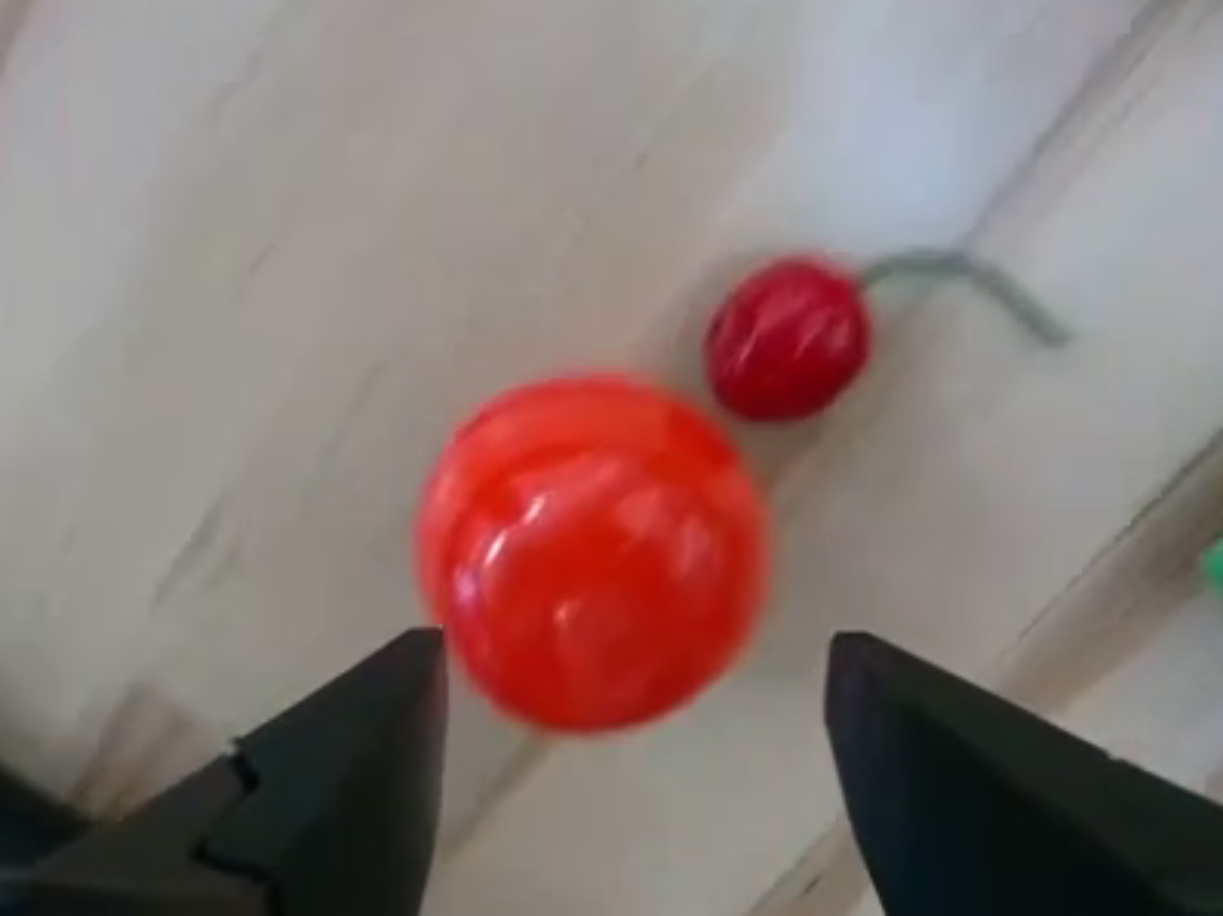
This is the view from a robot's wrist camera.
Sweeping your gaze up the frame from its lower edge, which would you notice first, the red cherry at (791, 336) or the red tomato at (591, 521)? the red tomato
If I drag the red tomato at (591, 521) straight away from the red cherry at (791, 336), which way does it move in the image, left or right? left
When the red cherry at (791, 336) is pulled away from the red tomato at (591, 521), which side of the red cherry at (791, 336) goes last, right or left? left
